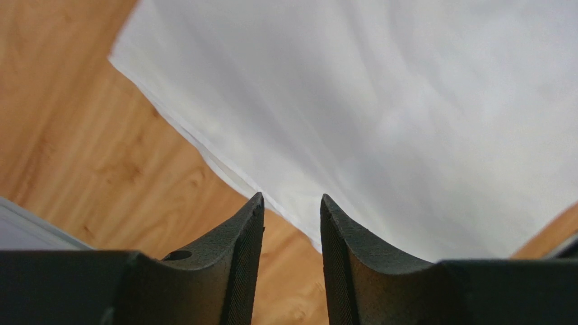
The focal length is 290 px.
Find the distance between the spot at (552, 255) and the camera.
0.347 meters
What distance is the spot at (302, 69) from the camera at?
0.264 meters
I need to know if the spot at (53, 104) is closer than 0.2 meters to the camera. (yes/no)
no
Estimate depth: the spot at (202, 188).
0.304 meters
